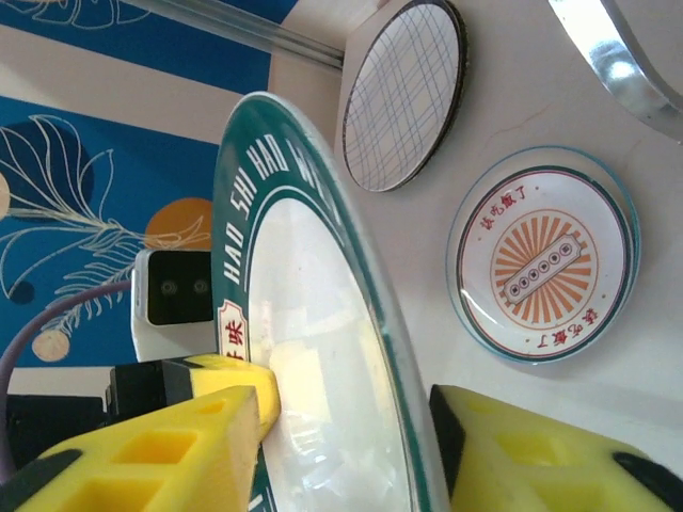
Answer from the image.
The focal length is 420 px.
> Is point (623, 328) farther from the camera than point (155, 196), or is it the other way around?
point (155, 196)
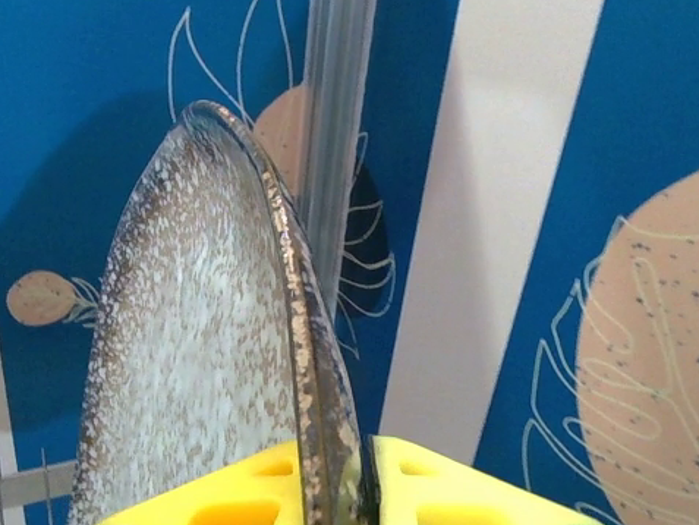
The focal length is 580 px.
> Is point (122, 418) farther from the camera than point (125, 21), or is it the other way around?
point (125, 21)
